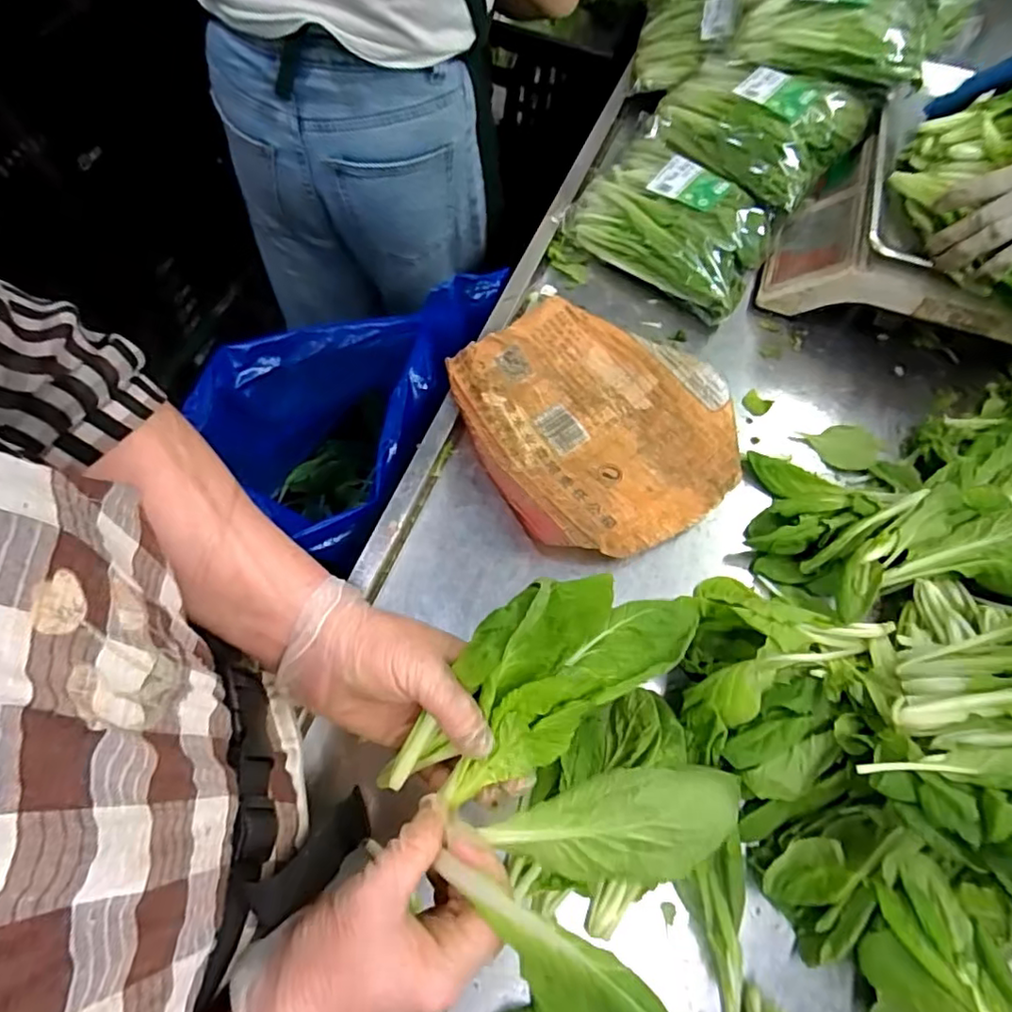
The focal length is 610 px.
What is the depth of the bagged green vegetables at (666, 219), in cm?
68.7
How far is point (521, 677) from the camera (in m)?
0.312
